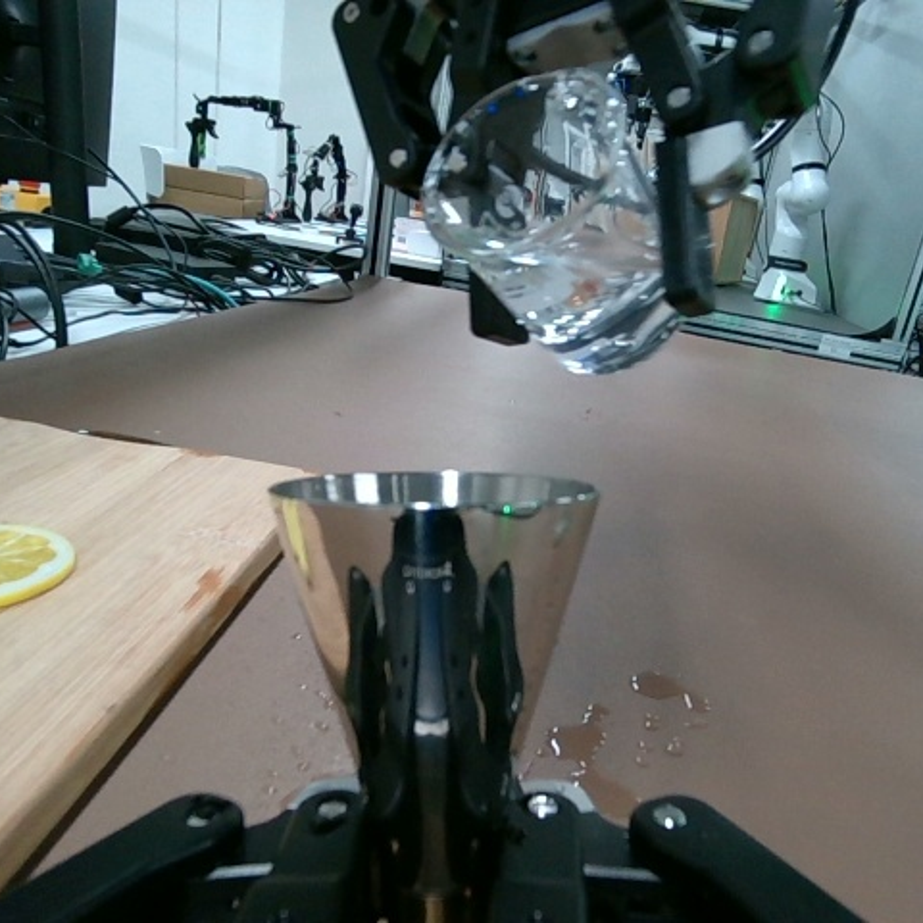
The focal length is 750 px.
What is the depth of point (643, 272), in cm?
22.1
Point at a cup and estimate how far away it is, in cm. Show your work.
Position in the image: (537, 187)
Endpoints: (503, 89), (592, 374)
Size in pixels = √((592 - 503)² + (374 - 89)²) = 299 px
True size ≈ 9.0 cm
Distance = focal length × true size / size in pixels = 750 × 9.0 / 299 = 22.6 cm
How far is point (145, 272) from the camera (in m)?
0.86
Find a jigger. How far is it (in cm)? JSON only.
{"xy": [435, 575], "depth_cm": 9.5}
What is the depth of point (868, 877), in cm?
21.7
